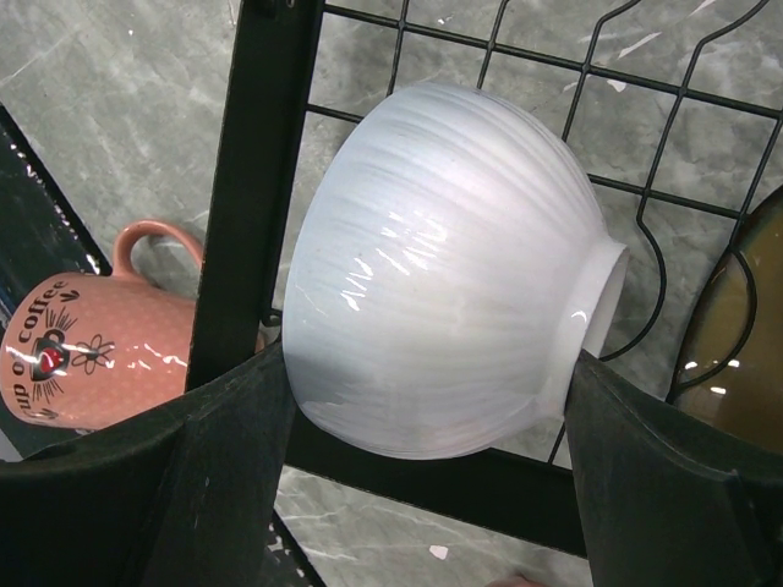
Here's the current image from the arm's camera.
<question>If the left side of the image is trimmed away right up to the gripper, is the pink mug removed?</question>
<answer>yes</answer>
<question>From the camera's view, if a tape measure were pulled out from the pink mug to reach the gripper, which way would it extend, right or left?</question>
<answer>right</answer>
